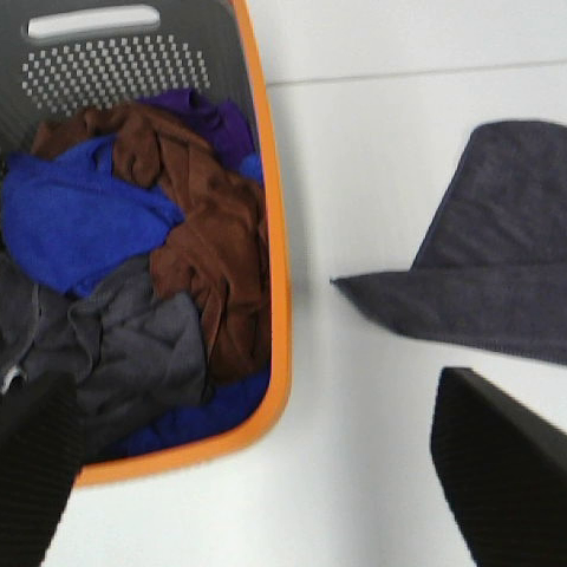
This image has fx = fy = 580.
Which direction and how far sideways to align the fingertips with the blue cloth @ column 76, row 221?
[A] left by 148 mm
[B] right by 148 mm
[A] left by 148 mm
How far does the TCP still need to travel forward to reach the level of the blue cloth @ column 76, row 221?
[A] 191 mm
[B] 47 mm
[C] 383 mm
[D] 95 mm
[C] 383 mm
